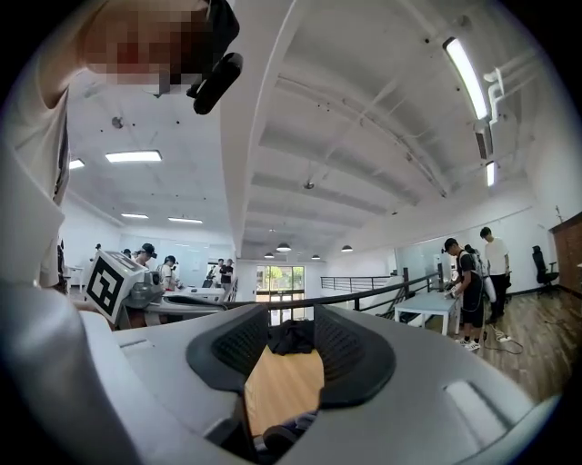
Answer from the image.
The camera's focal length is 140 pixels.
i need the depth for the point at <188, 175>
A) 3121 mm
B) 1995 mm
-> A)
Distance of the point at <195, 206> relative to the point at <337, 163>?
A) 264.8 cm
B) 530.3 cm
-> B)
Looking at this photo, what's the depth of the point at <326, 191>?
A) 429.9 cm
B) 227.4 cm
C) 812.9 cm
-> A)
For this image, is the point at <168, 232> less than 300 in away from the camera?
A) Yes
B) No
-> A)
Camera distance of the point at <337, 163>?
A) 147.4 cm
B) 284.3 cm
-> B)
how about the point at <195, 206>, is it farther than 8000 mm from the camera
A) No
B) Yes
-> A)
